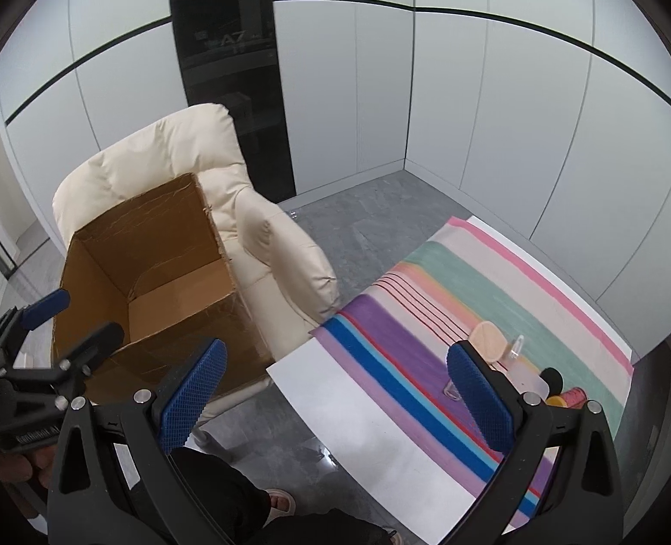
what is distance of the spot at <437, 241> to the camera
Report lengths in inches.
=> 19.9 inches.
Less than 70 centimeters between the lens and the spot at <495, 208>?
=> No.
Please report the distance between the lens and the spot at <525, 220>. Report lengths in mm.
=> 995 millimeters.
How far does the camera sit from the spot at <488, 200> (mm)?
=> 1141 millimeters.
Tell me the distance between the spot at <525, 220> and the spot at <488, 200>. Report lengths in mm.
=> 227 millimeters.
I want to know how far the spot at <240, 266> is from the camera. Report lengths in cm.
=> 53.7 centimeters.
